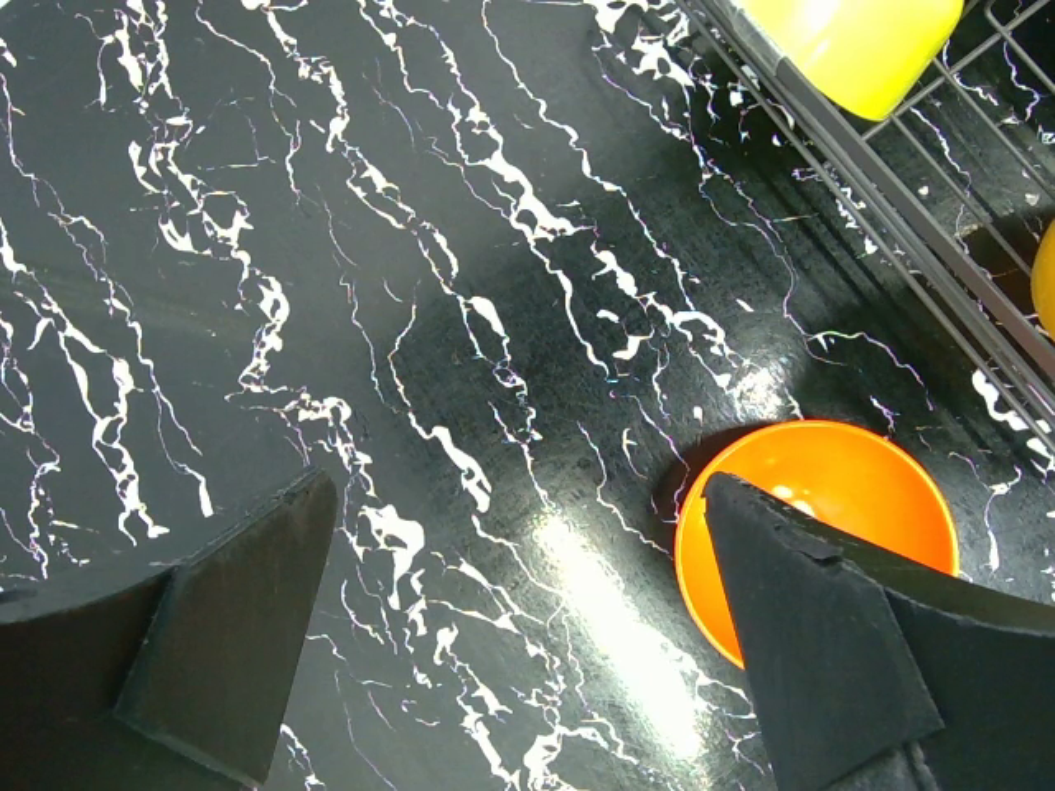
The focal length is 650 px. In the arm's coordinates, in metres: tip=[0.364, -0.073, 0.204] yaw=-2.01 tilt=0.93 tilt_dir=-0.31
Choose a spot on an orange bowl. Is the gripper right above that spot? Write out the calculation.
Orange bowl: at (841, 473)
Where the gripper would land: (582, 458)
Error right in the picture ≈ 0.122 m
Error up in the picture ≈ -0.005 m
Picture right, in the arm's axes = (cos(yaw), sin(yaw)) = (cos(-2.01), sin(-2.01)) = (-0.425, -0.905)
Picture up, in the arm's axes = (-sin(yaw), cos(yaw)) = (0.905, -0.425)
Move = error right × picture right + error up × picture up = 0.122 × (-0.425, -0.905) + (-0.005) × (0.905, -0.425) = (-0.056, -0.108) m
New position = tip + move = (0.364, -0.073) + (-0.056, -0.108) = (0.308, -0.181) m
Length of the move = √((-0.056)² + (-0.108)²) = 0.122 m
Lined up (within 0.02 m)? 0.122 ≥ 0.02, so no
